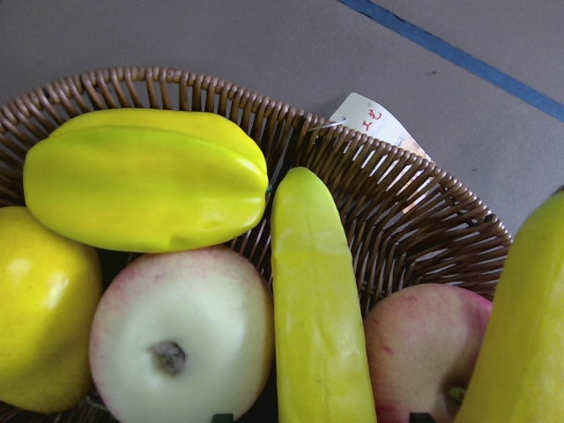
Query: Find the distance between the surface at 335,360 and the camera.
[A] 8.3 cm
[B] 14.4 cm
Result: [B] 14.4 cm
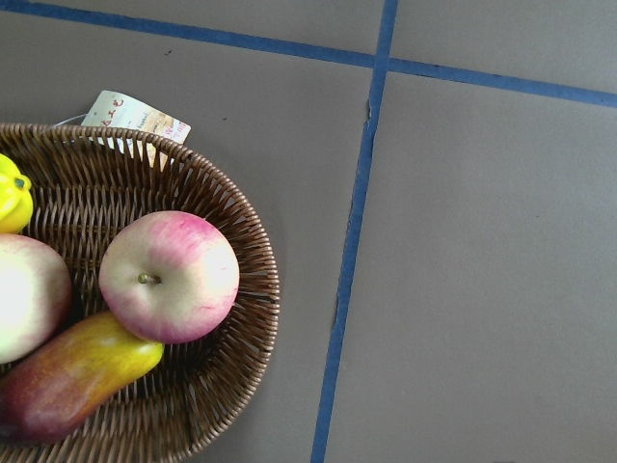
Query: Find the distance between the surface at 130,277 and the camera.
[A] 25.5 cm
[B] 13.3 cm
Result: [A] 25.5 cm
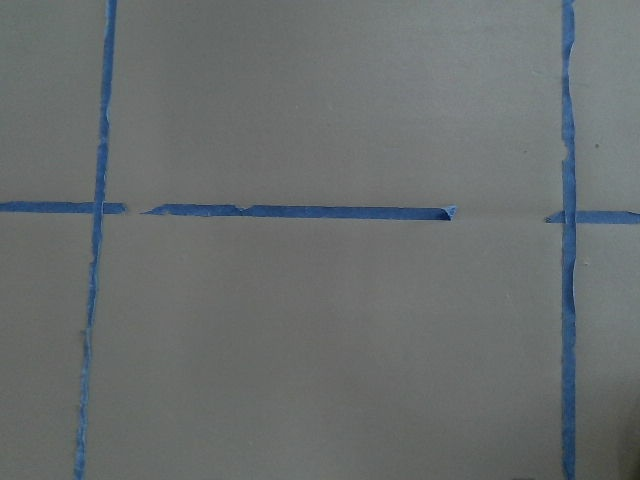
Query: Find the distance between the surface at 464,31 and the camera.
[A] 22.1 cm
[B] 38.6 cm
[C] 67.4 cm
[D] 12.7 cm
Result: [B] 38.6 cm
